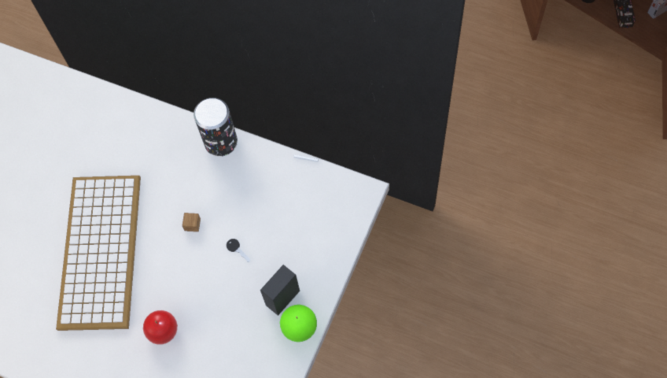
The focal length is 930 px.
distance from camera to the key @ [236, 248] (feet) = 6
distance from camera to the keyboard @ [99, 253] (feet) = 6
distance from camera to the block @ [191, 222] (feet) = 6
